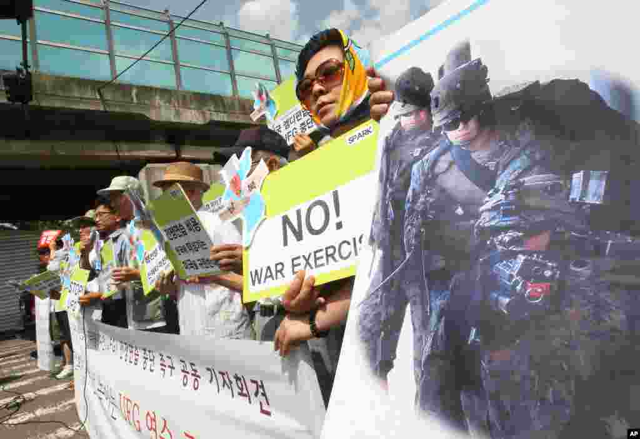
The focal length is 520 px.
**Question:** what is distance of the baseball cap at x=258, y=142 to the camera
Use metres.
**Answer:** I'd say 1.94 meters.

**Question:** What's the 3D distance the protester at x=272, y=161 to the baseball cap at x=258, y=142? Use metres.
**Answer:** Best guess: 0.11 meters.

**Question:** Is the protester at x=272, y=161 small enough across to fit a 0.73 meters opening? Answer yes or no.
**Answer:** yes

**Question:** If I'm looking through this camera, how far away is the protester at x=272, y=161? Use metres.
**Answer:** It's 1.88 meters away.

